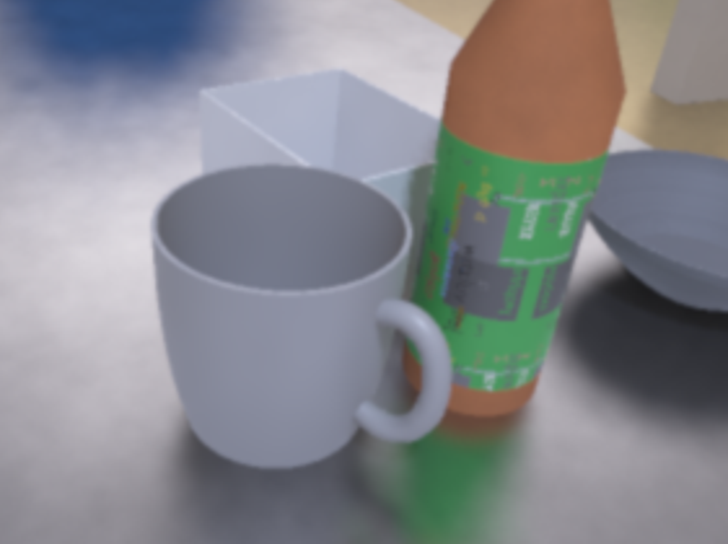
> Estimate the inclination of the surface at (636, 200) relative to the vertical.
~47 degrees
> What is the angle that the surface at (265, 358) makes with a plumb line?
~2 degrees
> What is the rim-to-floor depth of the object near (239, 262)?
~0.08 m
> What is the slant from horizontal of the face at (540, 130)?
~90 degrees
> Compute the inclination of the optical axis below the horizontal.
~33 degrees
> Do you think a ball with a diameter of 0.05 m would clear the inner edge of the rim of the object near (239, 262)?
yes
